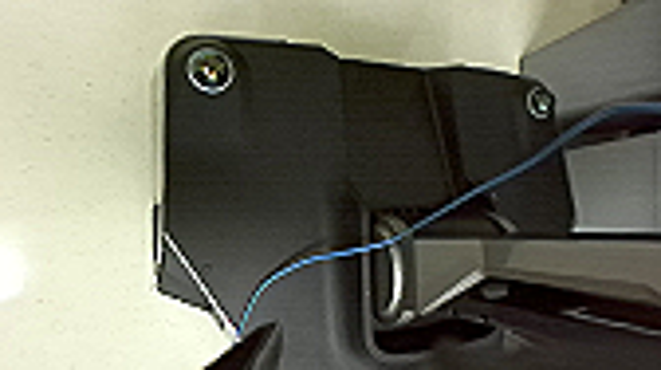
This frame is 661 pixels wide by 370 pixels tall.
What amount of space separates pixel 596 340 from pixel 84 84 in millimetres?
790

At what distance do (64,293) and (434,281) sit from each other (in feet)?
2.027

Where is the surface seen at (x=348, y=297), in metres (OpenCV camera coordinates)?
(0.021, 0.130, 0.415)

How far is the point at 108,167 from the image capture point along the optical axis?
0.645 m

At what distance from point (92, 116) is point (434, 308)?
65.3 centimetres

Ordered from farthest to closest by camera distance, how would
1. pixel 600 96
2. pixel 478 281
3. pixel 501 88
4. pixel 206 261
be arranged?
pixel 600 96
pixel 501 88
pixel 206 261
pixel 478 281

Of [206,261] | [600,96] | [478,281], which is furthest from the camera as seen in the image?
[600,96]

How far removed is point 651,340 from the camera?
20.3 centimetres

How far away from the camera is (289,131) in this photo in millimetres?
455

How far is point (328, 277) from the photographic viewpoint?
42.2 centimetres

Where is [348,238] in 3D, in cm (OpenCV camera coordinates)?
(2.1, 6.3, 42.6)

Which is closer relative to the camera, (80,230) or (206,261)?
(206,261)

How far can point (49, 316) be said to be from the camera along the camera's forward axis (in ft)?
1.970

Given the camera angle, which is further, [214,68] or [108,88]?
[108,88]

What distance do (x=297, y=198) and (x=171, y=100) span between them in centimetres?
18.7

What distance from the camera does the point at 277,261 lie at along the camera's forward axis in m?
0.414

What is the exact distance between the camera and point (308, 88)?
0.474 metres

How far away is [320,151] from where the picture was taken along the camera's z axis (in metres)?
0.461

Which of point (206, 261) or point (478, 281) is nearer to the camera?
point (478, 281)

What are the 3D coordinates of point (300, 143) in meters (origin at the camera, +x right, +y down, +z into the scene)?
(-0.038, -0.053, 0.457)

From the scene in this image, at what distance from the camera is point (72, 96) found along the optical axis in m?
0.636

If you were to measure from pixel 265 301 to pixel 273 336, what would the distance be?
30.4 centimetres

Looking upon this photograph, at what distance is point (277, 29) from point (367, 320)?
2.068 ft
